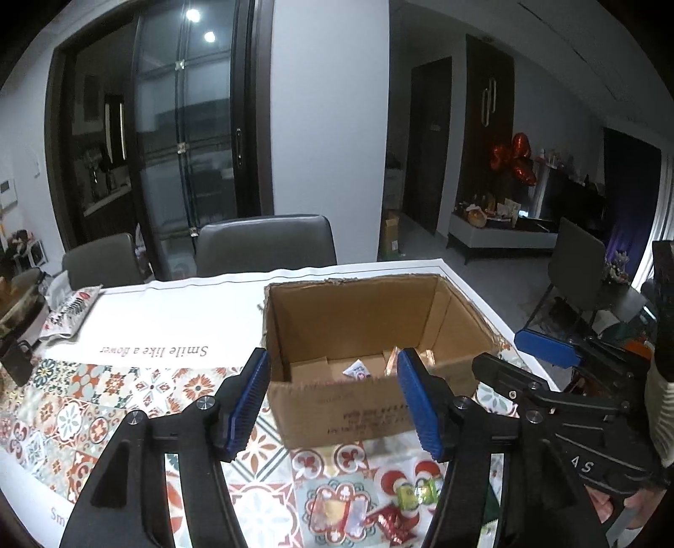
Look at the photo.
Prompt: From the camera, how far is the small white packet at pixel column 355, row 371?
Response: About 0.356 m.

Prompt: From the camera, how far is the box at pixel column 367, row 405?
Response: About 0.219 m.

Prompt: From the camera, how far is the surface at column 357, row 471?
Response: About 0.251 m.

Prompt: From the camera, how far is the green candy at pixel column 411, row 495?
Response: About 0.211 m.

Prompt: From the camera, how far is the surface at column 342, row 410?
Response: About 0.218 m.

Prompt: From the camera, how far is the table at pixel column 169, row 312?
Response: About 0.483 m.

